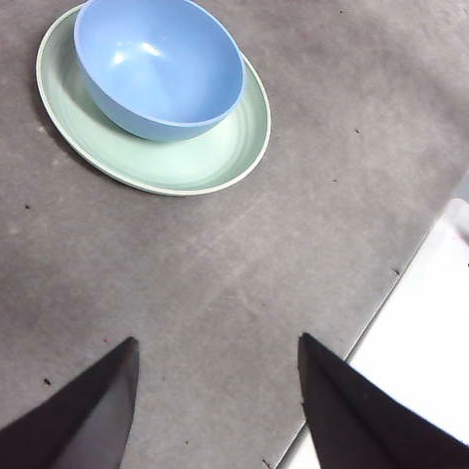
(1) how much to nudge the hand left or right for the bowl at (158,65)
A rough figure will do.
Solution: The arm's lateral step to align the jaws with the bowl at (158,65) is 57 millimetres left.
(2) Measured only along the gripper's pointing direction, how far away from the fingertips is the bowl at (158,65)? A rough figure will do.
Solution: Counting only the direction the gripper points, the bowl at (158,65) is ahead of the jaw tips by 338 millimetres.
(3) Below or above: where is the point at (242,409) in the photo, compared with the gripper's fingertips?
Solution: The point at (242,409) appears below the gripper's fingertips in the photo.
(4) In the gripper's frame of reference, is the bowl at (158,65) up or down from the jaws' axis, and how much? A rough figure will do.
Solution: The gripper's vertical error to the bowl at (158,65), expressed in its own frame, is 75 millimetres up.
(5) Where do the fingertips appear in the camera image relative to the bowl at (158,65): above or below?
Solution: The fingertips appear below the bowl at (158,65) in the camera image.
